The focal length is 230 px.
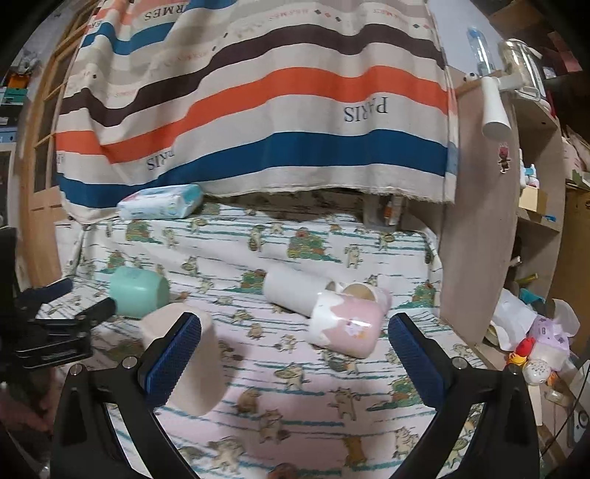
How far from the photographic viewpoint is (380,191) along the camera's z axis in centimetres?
37.0

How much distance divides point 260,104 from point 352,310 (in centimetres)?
41.5

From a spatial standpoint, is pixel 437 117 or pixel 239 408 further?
pixel 437 117

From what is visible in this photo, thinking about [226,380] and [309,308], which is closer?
[226,380]

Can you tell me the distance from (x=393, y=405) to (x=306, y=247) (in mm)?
328

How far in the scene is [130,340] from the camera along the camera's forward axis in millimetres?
263

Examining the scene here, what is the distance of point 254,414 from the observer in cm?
19.1

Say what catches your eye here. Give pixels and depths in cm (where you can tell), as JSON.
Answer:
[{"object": "beige cup", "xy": [192, 369]}, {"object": "white cup", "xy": [295, 297], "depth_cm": 38.4}, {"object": "pink cup", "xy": [349, 330], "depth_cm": 27.0}]

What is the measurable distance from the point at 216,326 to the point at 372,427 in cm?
28.0

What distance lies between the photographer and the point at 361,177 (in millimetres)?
422

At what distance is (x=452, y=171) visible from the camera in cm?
35.2

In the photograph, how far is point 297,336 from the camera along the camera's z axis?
1.117 feet

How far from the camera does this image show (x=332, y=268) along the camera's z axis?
1.524 ft

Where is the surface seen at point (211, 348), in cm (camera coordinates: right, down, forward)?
(-7.9, 9.4, 18.9)

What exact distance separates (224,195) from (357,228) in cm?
30.9

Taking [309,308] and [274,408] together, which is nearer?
[274,408]

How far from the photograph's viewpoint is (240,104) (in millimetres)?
399

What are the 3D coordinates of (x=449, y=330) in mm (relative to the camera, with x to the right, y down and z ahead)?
(303, 160, 349)
